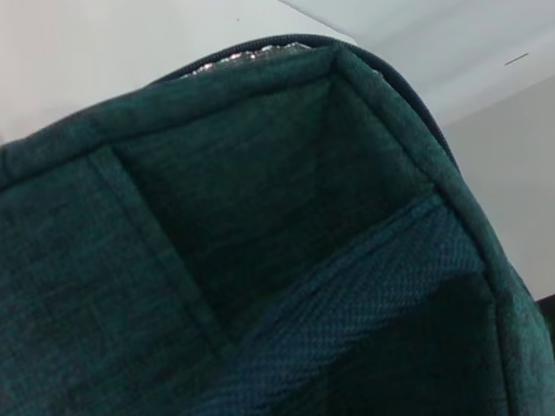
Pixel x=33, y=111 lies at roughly 34.4 cm from the camera.
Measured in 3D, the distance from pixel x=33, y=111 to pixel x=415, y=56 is 75.8 cm.
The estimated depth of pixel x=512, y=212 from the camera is 158.2 cm.
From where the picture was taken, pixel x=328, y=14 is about 75.8 cm away.
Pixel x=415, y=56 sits 101.3 cm from the camera.
